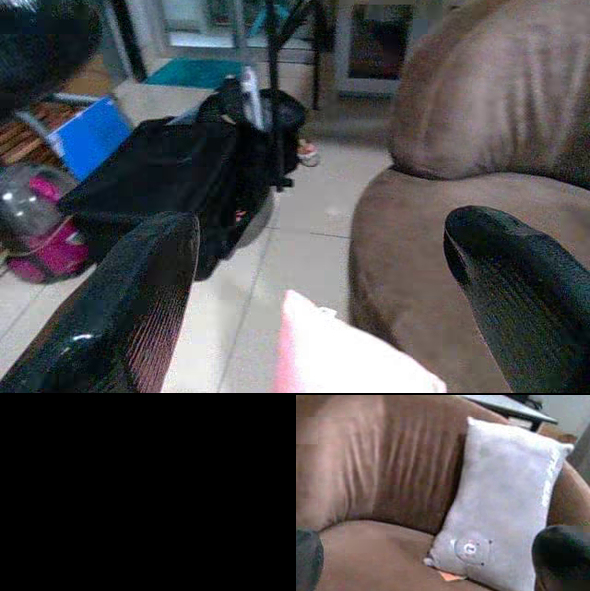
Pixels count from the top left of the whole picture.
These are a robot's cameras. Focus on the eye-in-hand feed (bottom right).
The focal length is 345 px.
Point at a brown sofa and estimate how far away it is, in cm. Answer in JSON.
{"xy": [341, 469], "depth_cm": 82.7}
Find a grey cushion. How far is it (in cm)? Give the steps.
Location: (497, 513)
Edge pixels: (479, 581), (525, 429)
Size in the image = √((525 − 479)² + (581 − 429)²) = 159 px
Physical size ≈ 40.1 cm
Depth = focal length × physical size ÷ size in the image = 345 × 40.1 ÷ 159 = 87.0 cm
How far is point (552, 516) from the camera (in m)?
0.899
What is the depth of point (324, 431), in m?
0.761
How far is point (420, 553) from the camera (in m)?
0.879
